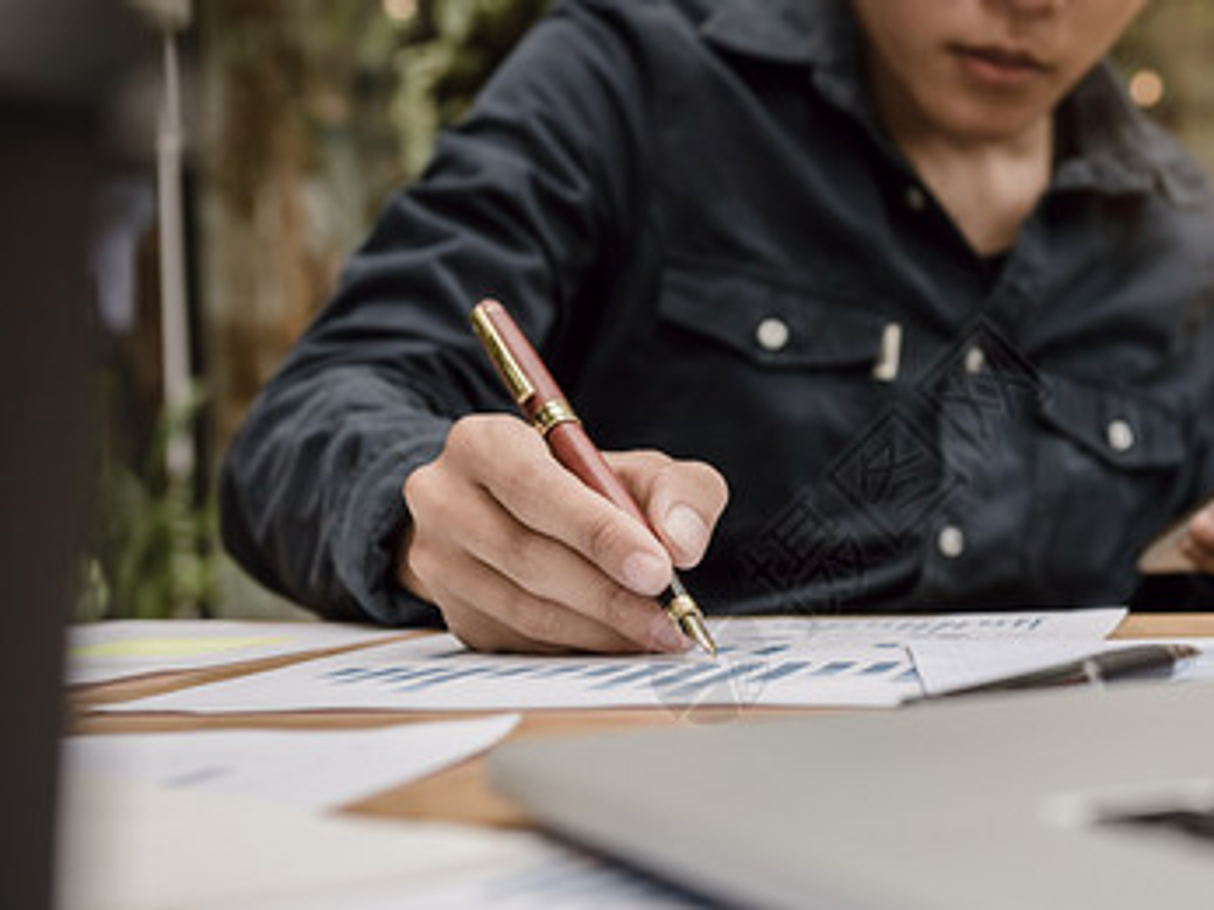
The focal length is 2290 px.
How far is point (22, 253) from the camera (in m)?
0.34
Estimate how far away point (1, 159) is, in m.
0.34
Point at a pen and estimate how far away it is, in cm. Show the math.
Location: (568, 439)
Edges: (477, 306), (715, 652)
Size in the image = √((715 − 477)² + (652 − 306)²) = 420 px
Physical size ≈ 13.0 cm
Distance from the camera = focal length × physical size / size in the image = 2290 × 13.0 / 420 = 70.9 cm
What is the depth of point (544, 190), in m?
1.00
